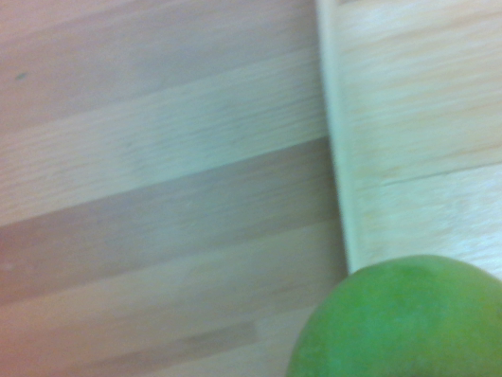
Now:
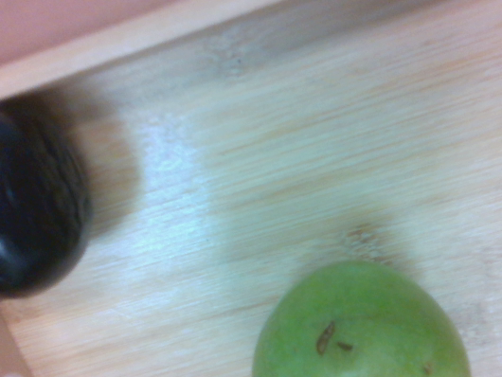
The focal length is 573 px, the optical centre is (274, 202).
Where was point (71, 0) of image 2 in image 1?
out of view
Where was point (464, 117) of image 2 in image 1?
out of view
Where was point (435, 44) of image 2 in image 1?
out of view
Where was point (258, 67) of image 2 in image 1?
out of view
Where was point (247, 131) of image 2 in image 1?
out of view
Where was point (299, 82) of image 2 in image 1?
out of view
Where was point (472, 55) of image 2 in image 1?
out of view
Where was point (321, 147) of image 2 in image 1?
out of view
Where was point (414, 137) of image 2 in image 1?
out of view
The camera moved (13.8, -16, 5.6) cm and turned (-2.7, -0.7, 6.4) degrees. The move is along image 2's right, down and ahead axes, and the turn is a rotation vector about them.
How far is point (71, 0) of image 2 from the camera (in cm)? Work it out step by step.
In image 1: out of view, so can't triangulate
Estimated depth ≈ 16.9 cm
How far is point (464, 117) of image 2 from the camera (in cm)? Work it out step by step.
In image 1: out of view, so can't triangulate
Estimated depth ≈ 17.1 cm
